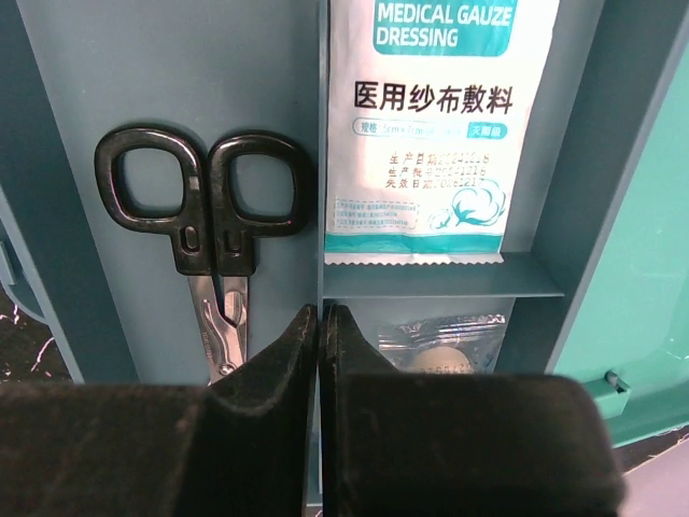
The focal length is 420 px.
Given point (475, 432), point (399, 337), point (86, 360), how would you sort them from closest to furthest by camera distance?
point (475, 432), point (86, 360), point (399, 337)

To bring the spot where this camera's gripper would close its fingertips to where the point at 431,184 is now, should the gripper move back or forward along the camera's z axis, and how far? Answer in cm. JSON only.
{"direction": "back", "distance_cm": 2.0}

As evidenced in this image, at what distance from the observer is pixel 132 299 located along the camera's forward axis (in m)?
0.148

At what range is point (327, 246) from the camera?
13.6 centimetres

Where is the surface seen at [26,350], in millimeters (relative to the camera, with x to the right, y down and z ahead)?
(-214, 59, 281)

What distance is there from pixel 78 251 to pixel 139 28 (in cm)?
6.6

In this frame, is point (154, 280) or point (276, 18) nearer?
point (276, 18)

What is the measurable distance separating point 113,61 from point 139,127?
0.017m

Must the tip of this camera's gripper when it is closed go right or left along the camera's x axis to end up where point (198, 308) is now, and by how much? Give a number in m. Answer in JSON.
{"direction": "left", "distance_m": 0.043}

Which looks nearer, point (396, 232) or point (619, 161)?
point (619, 161)

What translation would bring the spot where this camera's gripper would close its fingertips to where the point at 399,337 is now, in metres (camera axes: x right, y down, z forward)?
(0.030, 0.013, 0.018)

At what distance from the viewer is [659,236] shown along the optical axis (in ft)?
0.632

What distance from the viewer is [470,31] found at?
0.109 meters

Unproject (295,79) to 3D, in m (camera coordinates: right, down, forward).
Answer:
(-0.014, -0.051, 0.117)

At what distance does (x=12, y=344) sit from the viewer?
0.279 metres

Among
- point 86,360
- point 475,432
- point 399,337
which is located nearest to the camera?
point 475,432

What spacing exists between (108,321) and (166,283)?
0.023 m

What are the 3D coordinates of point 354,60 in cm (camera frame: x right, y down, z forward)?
(0.2, -5.3, 11.1)

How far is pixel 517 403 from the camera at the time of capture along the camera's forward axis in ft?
0.107

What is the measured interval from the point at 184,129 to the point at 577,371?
0.707 feet

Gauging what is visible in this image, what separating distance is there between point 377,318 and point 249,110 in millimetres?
84

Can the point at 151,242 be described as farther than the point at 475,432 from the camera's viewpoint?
Yes

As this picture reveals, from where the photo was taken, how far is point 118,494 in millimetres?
28

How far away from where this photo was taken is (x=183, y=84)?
0.114 meters

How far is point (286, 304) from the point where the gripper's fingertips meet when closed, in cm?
1.6

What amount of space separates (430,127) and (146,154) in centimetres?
8.2

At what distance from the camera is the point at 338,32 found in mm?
109
